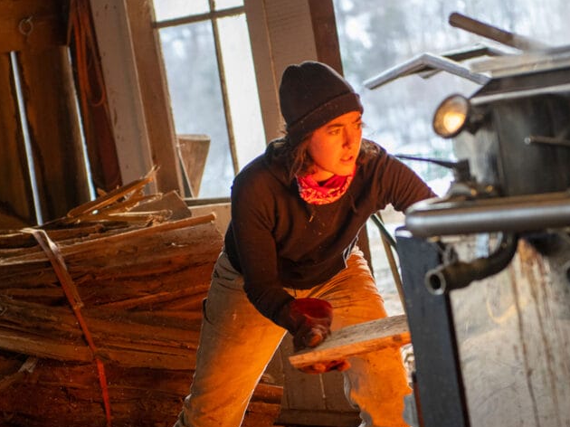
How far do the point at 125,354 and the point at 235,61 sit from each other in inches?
61.9

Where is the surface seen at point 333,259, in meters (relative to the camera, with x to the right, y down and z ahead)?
(0.17, 0.16, 3.65)

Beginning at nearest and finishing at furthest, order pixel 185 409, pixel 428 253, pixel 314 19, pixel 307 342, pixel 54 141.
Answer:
pixel 428 253 < pixel 307 342 < pixel 185 409 < pixel 314 19 < pixel 54 141

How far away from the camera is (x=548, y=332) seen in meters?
2.14

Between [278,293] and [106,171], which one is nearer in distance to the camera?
[278,293]

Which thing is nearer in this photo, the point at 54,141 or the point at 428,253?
the point at 428,253

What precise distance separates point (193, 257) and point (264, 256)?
4.73ft

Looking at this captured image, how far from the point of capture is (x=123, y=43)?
536 centimetres

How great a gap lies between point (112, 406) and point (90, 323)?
400 mm

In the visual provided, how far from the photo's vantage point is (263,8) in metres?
4.96

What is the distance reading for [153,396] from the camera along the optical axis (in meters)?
4.69

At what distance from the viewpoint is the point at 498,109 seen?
2.16 meters

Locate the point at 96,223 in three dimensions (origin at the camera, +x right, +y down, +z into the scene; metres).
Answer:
(-0.94, 0.05, 5.07)

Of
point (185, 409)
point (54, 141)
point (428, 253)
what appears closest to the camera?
point (428, 253)

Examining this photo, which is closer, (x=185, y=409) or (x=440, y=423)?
(x=440, y=423)

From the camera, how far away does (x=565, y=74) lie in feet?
6.95

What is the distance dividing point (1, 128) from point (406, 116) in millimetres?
2558

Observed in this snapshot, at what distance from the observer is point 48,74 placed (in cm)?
574

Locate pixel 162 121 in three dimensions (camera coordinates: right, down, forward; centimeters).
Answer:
(-65, -49, 539)

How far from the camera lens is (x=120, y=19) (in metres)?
5.34

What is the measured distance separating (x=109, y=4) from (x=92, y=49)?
275mm

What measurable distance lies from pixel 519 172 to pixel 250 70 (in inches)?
121

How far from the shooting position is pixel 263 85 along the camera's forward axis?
5.03m
